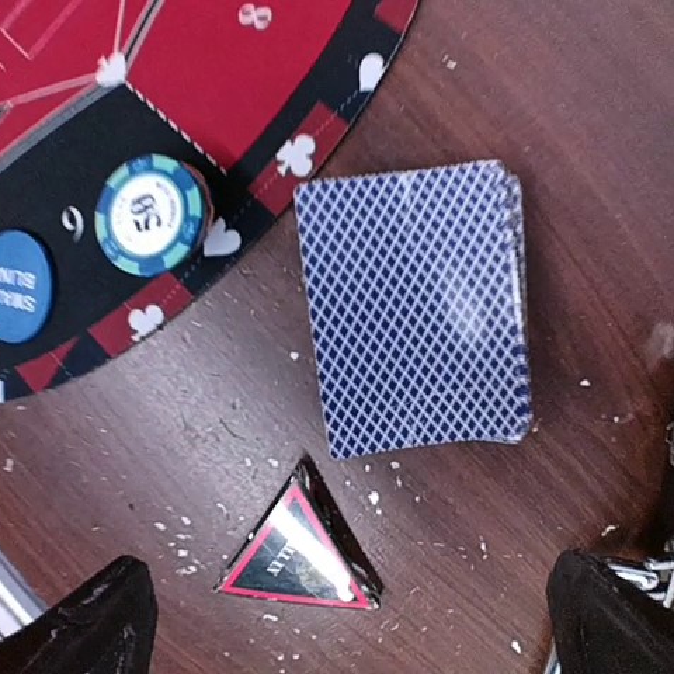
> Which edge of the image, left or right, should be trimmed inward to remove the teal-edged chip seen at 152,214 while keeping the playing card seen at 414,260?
left
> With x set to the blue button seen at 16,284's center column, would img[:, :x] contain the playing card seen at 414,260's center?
no
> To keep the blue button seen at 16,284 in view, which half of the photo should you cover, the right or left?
right
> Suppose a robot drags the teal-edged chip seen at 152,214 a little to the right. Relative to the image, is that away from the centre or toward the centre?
toward the centre
